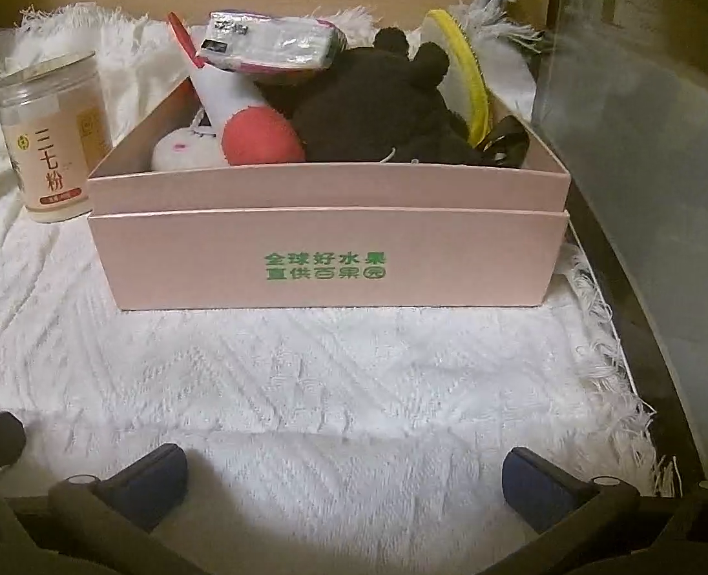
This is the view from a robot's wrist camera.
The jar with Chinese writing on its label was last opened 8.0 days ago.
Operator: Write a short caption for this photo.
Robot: A box of soft toys and other odds and ends sits on a fringed cloth.
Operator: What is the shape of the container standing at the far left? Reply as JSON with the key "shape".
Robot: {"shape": "cylindrical"}
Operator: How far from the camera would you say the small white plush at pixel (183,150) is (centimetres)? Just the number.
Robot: 22.2
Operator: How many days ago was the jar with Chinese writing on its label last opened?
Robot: It was last opened 8.0 days ago.
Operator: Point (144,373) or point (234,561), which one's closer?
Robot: point (234,561)
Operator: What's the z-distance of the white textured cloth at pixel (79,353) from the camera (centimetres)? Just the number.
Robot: 18.2
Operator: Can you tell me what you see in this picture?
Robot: I see a pink open box with green Chinese lettering holding a black plush toy and other items, with a jar to its left, all on a white textured cloth in front of two dark gripper fingers.
